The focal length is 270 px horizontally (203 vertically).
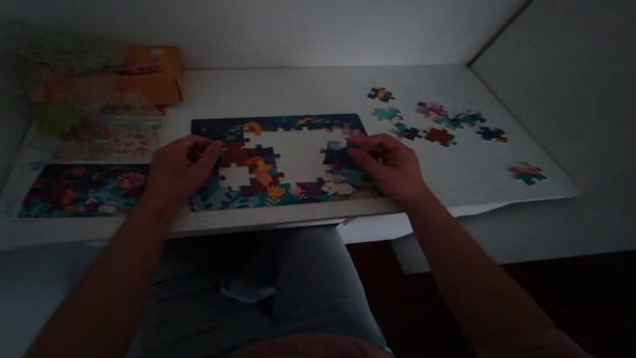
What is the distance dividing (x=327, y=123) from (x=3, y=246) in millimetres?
544

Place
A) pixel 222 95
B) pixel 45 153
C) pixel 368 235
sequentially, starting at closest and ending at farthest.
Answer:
pixel 45 153 < pixel 222 95 < pixel 368 235

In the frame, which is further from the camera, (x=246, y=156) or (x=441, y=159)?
(x=441, y=159)

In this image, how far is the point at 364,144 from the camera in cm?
40.3

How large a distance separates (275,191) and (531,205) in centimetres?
45.1

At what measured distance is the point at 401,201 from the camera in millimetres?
396

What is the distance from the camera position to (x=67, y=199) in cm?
33.1

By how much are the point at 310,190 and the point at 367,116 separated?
239 millimetres

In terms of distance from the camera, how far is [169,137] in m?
0.427

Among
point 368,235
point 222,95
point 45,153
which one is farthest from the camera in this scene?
point 368,235

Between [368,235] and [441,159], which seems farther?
[368,235]

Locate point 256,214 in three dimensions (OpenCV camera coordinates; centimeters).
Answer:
(-8.8, 6.6, 38.0)

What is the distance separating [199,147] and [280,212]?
0.552 feet

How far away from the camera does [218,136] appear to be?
1.463 ft

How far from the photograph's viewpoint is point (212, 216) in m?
0.363

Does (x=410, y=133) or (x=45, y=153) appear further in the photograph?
(x=410, y=133)

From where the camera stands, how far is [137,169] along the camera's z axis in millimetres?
386

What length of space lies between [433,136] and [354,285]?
0.387 m

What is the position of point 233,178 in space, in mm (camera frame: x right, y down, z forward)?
(-130, -1, 406)

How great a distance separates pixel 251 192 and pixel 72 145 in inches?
11.79

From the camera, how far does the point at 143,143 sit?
0.411 m

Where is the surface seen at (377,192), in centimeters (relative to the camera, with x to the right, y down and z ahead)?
(9.0, 2.9, 44.1)

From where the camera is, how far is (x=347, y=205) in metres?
0.428
